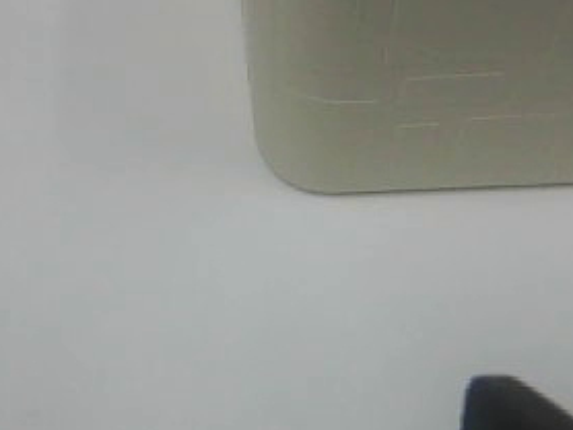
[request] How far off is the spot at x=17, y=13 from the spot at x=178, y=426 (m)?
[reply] 0.241 m
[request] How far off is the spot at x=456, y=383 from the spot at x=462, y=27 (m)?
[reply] 0.129 m
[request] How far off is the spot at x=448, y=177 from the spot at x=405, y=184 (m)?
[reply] 0.017 m
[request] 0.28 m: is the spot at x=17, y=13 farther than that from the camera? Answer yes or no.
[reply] Yes
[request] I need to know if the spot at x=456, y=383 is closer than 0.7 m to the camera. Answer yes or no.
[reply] Yes
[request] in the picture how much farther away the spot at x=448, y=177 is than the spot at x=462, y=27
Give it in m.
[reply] 0.074 m
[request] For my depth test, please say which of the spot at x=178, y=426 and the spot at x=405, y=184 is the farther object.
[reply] The spot at x=405, y=184
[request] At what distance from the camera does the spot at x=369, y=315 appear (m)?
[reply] 0.405 m
